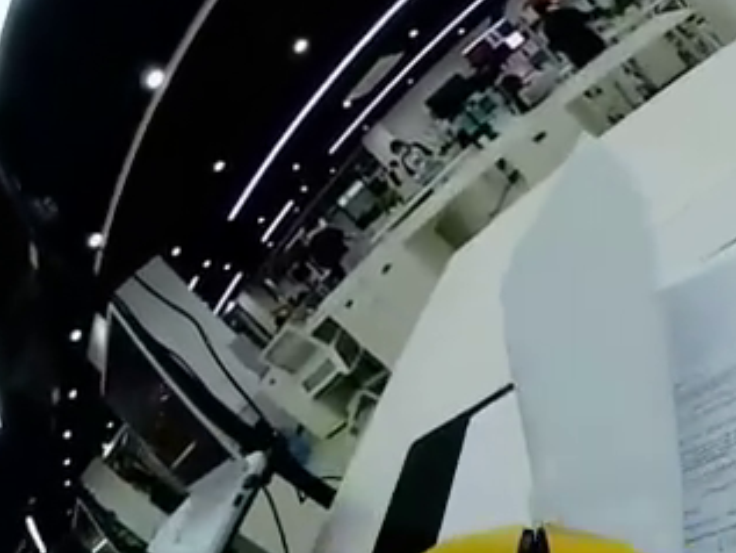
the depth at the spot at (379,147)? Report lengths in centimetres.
613.6 cm
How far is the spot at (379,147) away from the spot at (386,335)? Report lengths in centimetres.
373.2 cm
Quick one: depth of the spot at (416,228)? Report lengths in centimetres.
278.9 cm
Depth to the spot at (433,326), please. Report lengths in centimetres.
86.7 cm
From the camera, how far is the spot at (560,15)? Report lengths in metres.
3.853 m
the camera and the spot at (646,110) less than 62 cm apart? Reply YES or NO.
NO
